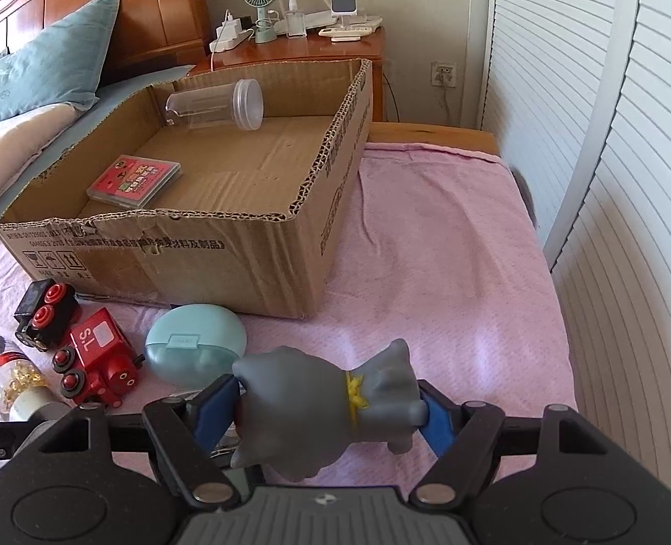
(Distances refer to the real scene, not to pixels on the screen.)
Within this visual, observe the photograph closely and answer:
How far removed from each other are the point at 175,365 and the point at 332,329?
88mm

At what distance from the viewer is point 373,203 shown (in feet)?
0.921

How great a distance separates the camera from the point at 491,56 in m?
0.955

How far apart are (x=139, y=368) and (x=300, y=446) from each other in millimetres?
132

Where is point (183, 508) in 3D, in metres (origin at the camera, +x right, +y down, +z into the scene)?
(-0.026, 0.040, 0.051)

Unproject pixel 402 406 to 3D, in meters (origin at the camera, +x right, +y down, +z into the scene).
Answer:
(0.022, 0.043, 0.115)

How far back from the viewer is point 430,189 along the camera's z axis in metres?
0.287

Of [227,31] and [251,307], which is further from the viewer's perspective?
[227,31]

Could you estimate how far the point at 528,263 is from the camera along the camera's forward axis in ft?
0.757

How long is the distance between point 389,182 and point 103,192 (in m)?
0.248

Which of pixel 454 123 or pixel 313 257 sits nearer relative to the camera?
pixel 313 257

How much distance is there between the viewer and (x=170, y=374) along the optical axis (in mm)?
180

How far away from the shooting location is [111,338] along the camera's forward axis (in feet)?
0.598

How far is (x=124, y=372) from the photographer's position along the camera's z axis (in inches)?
6.93

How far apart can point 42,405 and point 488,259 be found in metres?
0.277

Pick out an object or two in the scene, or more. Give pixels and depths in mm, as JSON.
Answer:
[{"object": "small fan", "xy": [260, 0], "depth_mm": 825}]

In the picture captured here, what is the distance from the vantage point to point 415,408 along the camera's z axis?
11.4 cm

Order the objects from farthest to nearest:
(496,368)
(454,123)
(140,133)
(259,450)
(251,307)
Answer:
(454,123)
(140,133)
(251,307)
(496,368)
(259,450)
